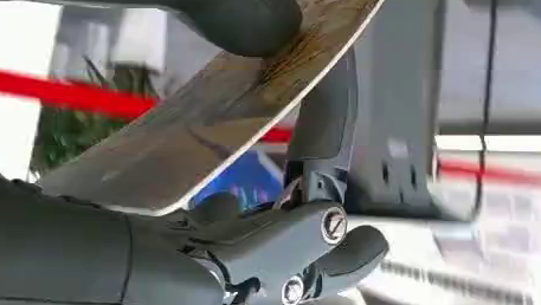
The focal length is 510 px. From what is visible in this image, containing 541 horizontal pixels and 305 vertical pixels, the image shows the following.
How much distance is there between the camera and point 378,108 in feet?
4.057

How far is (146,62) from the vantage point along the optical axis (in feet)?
9.261

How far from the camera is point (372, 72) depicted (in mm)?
1231

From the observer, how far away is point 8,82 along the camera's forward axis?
97.5 centimetres

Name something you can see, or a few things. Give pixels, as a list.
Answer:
- card [233, 89]

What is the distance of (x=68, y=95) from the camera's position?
1036 mm
